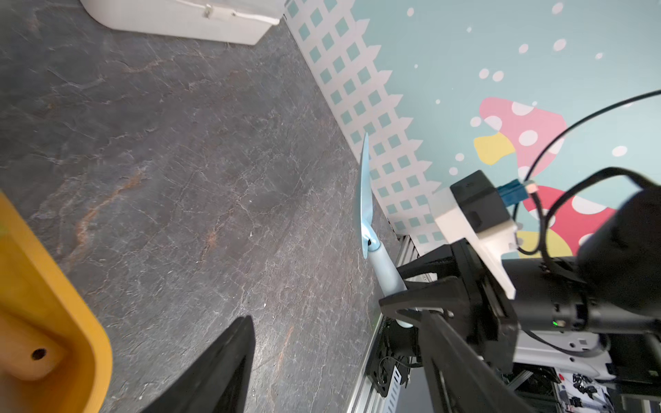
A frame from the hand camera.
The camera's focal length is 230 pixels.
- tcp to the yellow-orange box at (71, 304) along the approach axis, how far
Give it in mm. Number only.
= 43
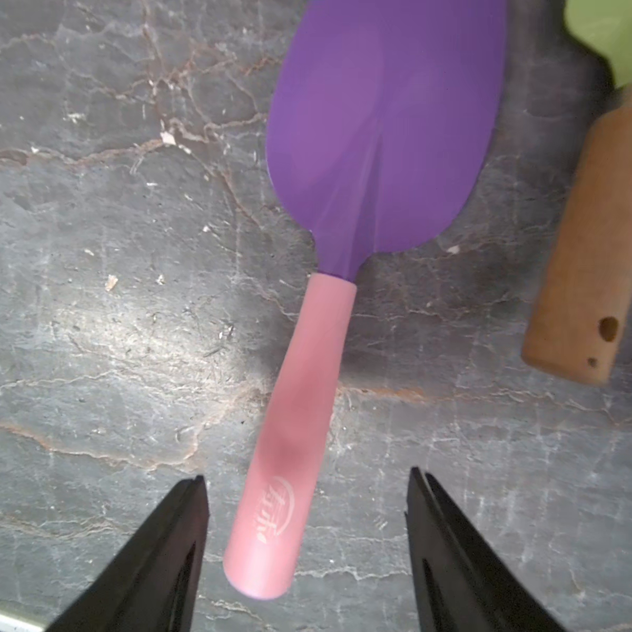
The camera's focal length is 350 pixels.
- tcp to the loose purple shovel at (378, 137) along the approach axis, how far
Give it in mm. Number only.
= 69
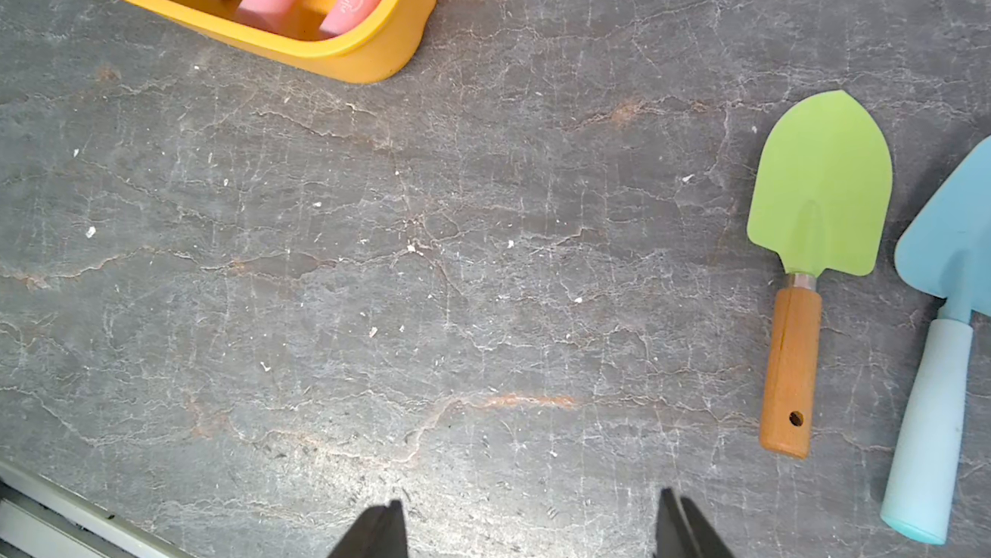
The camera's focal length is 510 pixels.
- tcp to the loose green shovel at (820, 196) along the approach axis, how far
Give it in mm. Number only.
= 212
